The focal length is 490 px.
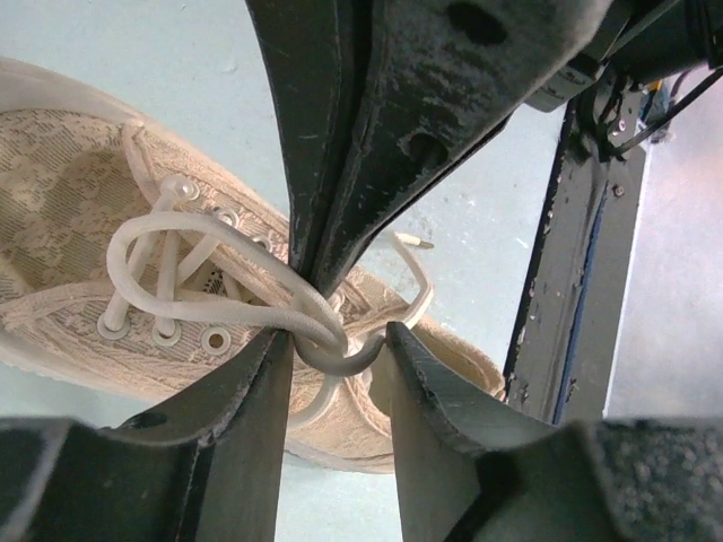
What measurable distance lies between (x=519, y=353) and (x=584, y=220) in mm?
141

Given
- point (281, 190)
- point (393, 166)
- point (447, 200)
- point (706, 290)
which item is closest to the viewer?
point (393, 166)

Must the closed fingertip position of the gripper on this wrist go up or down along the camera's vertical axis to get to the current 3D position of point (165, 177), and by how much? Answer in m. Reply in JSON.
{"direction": "up", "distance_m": 0.049}

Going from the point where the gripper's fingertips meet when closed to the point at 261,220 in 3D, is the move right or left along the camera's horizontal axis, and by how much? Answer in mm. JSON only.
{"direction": "left", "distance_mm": 29}

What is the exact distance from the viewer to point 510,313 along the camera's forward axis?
346 mm

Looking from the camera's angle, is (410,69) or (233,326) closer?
(410,69)

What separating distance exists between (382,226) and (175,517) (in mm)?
75

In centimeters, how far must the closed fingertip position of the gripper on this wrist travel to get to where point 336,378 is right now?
2.3

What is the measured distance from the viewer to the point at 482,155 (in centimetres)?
34.0

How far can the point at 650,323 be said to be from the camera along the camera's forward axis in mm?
465

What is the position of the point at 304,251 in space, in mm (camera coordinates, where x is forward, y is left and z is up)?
(129, 15, 5)

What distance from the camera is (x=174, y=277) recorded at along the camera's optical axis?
0.157 metres

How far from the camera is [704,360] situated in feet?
1.754

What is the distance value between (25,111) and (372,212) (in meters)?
0.111

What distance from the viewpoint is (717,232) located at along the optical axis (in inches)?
23.16

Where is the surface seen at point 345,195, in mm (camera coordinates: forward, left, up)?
(108, 4, 17)

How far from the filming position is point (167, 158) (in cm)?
16.5

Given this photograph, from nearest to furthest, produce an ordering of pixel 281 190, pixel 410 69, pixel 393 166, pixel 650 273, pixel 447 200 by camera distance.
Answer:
pixel 410 69 < pixel 393 166 < pixel 281 190 < pixel 447 200 < pixel 650 273

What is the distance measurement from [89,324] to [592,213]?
0.395 meters

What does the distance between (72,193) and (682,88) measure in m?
0.616

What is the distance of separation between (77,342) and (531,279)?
1.001 ft

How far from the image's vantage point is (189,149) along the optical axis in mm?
176

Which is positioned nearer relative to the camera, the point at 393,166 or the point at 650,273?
the point at 393,166

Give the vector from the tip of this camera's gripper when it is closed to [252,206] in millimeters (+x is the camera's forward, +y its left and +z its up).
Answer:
(30, 33, 42)

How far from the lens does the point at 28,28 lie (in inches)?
7.17

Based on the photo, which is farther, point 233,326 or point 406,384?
point 233,326

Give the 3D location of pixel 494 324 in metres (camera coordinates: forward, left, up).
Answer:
(0.335, -0.090, -0.037)
